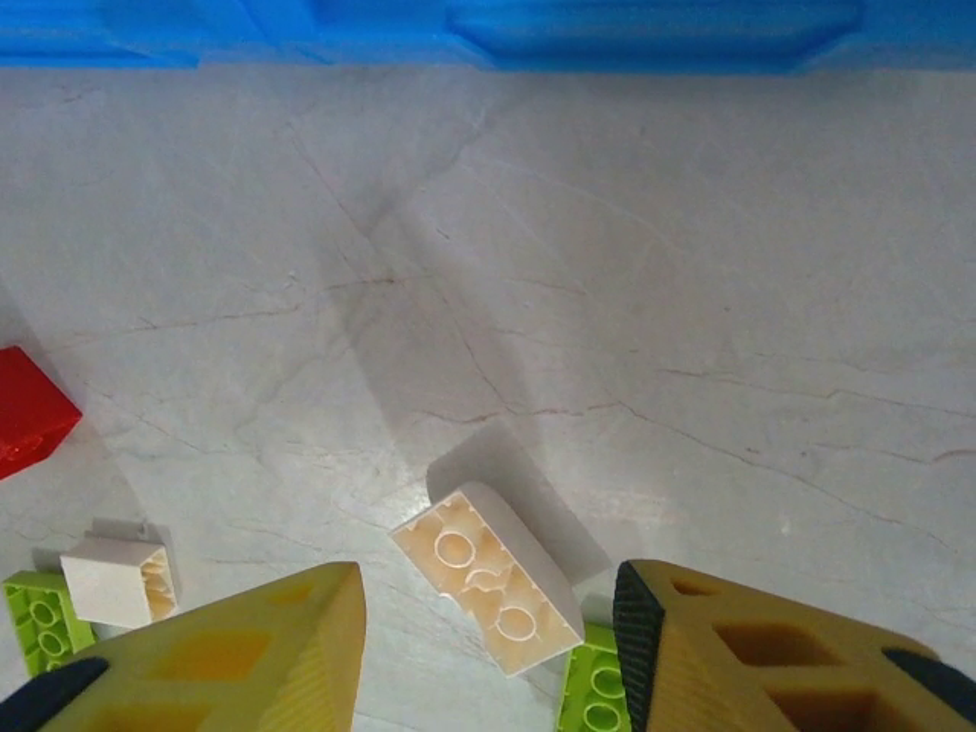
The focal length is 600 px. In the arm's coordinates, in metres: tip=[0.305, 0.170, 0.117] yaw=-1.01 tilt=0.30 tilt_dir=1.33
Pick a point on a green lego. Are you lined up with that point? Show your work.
Green lego: pixel (49, 629)
Spot straight below the gripper: (556, 398)
Error right in the picture ≈ -0.222 m
Error up in the picture ≈ -0.116 m
Picture right, in the arm's axes = (cos(yaw), sin(yaw)) = (cos(-1.01), sin(-1.01)) = (0.532, -0.847)
Picture up, in the arm's axes = (-sin(yaw), cos(yaw)) = (0.847, 0.532)
Move = error right · picture right + error up · picture up = -0.222 · (0.532, -0.847) + (-0.116) · (0.847, 0.532) = (-0.216, 0.126) m
Goal = tip + move = (0.305, 0.170) + (-0.216, 0.126) = (0.089, 0.296) m
Length of the move = √((-0.216)² + 0.126²) = 0.250 m
Lined up (within 0.02 m)? 0.250 ≥ 0.02, so no
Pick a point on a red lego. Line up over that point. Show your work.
Red lego: pixel (38, 415)
Spot straight below the gripper: (556, 398)
Error right in the picture ≈ -0.196 m
Error up in the picture ≈ -0.014 m
Picture right, in the arm's axes = (cos(yaw), sin(yaw)) = (cos(-1.01), sin(-1.01)) = (0.532, -0.847)
Picture up, in the arm's axes = (-sin(yaw), cos(yaw)) = (0.847, 0.532)
Move = error right · picture right + error up · picture up = -0.196 · (0.532, -0.847) + (-0.014) · (0.847, 0.532) = (-0.116, 0.159) m
Goal = tip + move = (0.305, 0.170) + (-0.116, 0.159) = (0.189, 0.329) m
Length of the move = √((-0.116)² + 0.159²) = 0.197 m
Lined up already (within 0.02 m)? 0.197 ≥ 0.02, so no
